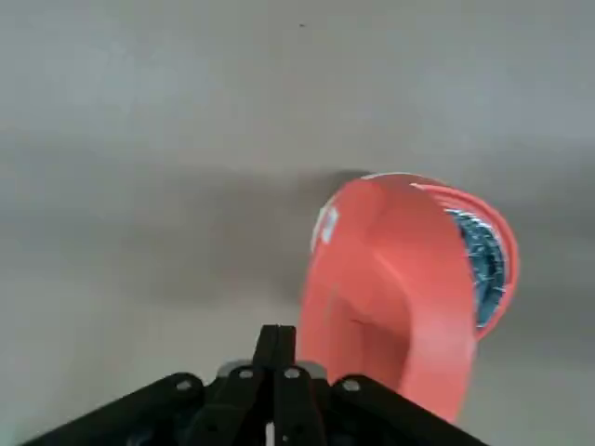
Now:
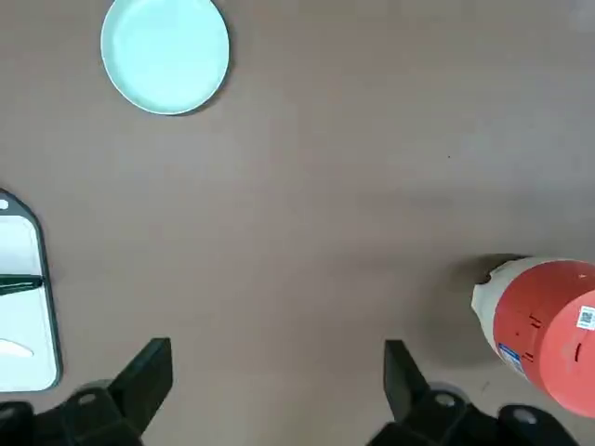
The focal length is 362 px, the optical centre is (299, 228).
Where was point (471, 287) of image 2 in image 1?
[318, 210]
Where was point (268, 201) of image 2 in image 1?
[45, 51]
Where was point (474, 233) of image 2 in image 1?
[324, 139]
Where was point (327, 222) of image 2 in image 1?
[129, 95]
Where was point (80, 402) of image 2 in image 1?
on the gripper
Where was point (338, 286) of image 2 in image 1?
[142, 185]
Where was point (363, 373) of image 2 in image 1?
[170, 302]
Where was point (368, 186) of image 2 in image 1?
[186, 51]
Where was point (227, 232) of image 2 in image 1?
out of view
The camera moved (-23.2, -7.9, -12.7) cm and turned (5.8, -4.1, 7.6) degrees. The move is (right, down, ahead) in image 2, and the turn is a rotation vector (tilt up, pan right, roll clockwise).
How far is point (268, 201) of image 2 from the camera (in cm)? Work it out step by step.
In image 1: (45, 51)
Lens distortion: small
Without the rotation = (45, 51) rotated by (-5.8, 4.1, -7.6) degrees = (73, 131)
Shift in x = 73 − 268 = -195 px
Pixels from centre = 73 − 299 = -226 px
Depth = (focal length × move right − pixels from centre × move ahead) / shift = (362 × (-23.2) − (-226) × (-12.7)) / (-195) = (-8398.4 − 2870.2) / (-195) = -11268.6 / (-195) = 57.8 cm
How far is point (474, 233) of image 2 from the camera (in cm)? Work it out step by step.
In image 1: (324, 139)
Lens distortion: small
Without the rotation = (324, 139) rotated by (-5.8, 4.1, -7.6) degrees = (340, 172)
Shift in x = 340 − 474 = -134 px
Pixels from centre = 340 − 299 = 41 px
Depth = (focal length × move right − pixels from centre × move ahead) / shift = (362 × (-23.2) − 41 × (-12.7)) / (-134) = (-8398.4 − (-520.7)) / (-134) = -7877.7 / (-134) = 58.8 cm
